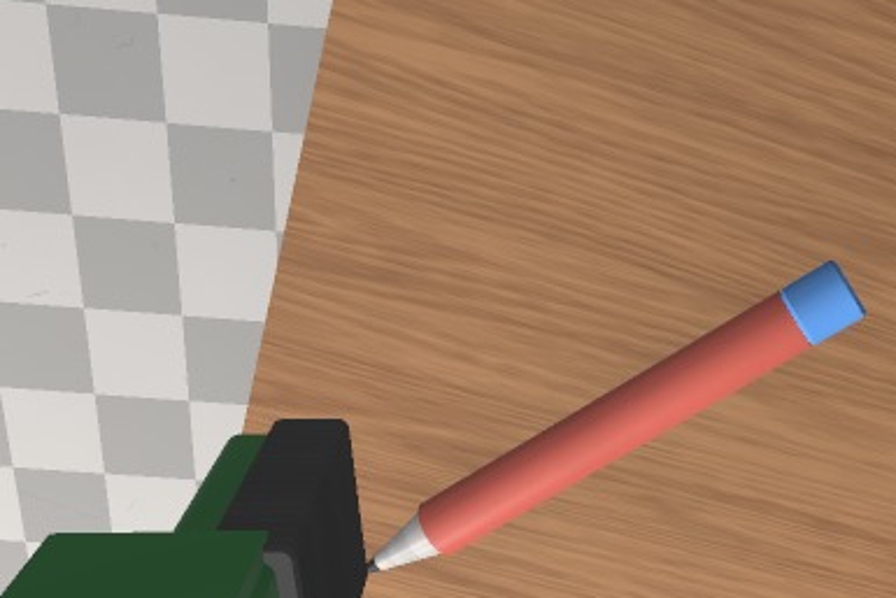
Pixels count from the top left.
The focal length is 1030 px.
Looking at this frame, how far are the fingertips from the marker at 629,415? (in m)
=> 0.107 meters
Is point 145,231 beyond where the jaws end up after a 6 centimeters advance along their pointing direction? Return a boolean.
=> true
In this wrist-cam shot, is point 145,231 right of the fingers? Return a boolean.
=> false
